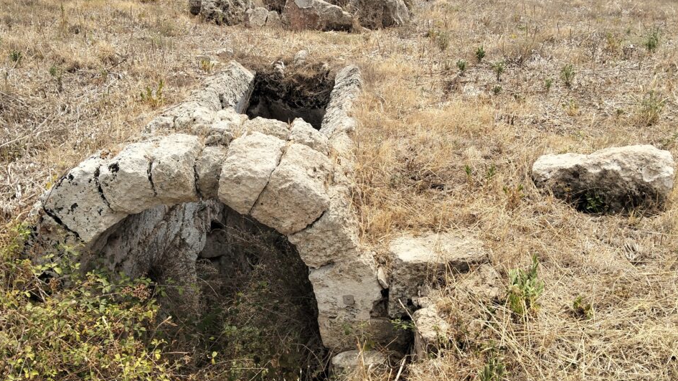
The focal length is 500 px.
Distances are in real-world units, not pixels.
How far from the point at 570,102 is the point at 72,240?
5.50 m

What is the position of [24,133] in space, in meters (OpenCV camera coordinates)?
(-2.92, -0.53, 4.53)

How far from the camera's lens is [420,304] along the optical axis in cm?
394

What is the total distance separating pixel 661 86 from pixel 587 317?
4358 mm

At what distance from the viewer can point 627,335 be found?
3271mm

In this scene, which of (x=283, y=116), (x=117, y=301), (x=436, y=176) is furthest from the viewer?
(x=283, y=116)

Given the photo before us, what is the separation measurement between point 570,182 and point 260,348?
10.3 ft

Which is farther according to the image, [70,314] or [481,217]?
[481,217]

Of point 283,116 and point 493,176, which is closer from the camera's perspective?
point 493,176

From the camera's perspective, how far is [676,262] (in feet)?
12.4

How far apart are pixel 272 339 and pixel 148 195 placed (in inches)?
71.6

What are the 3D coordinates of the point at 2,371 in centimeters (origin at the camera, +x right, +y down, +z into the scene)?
(-217, 116, 316)

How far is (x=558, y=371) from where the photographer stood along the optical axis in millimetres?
3134

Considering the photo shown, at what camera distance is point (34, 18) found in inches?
297

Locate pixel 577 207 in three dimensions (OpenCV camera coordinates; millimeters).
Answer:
(2067, 148, 4399)

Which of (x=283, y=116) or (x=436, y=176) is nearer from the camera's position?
(x=436, y=176)

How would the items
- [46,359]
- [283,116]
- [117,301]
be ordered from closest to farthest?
[46,359], [117,301], [283,116]

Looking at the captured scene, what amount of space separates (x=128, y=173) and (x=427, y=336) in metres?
2.44

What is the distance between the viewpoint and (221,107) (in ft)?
18.8

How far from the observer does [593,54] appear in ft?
24.2

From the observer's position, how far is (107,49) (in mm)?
6414

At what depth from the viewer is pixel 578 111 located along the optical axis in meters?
5.93

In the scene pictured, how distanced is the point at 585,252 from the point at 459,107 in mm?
2536
